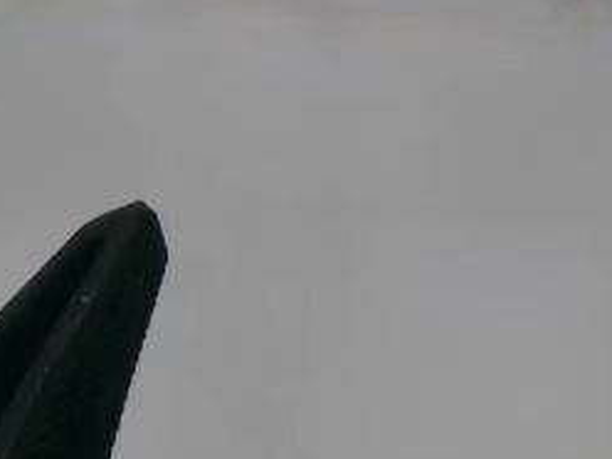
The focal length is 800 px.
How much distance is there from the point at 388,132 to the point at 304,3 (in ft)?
0.456

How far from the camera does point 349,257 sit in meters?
0.322

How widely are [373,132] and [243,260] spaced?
104 mm

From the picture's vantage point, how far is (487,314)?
29.5 cm

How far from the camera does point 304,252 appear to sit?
0.325 m

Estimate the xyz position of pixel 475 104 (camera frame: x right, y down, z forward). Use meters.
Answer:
(0.086, -0.063, 0.401)

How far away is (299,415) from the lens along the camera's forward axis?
26.6 cm

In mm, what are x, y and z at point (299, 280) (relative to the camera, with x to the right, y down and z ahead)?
(-1, 20, 313)

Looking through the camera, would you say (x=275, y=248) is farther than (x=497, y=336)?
Yes

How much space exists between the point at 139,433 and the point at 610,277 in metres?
0.186

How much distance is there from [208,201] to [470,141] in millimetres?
125

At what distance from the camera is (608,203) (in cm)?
34.1

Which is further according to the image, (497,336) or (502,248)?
(502,248)

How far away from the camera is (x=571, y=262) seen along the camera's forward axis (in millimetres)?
314

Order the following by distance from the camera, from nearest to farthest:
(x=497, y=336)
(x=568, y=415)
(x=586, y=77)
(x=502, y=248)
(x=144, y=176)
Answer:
(x=568, y=415)
(x=497, y=336)
(x=502, y=248)
(x=144, y=176)
(x=586, y=77)

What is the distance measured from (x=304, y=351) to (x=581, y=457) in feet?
0.333

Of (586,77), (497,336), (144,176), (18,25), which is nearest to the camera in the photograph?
(497,336)

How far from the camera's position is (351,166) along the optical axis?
0.367 meters

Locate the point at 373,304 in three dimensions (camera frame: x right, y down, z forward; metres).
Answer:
(0.027, 0.029, 0.302)

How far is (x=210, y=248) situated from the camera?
1.079 feet

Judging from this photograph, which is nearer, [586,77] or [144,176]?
[144,176]

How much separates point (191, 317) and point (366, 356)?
67 mm

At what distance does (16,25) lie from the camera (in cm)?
47.1
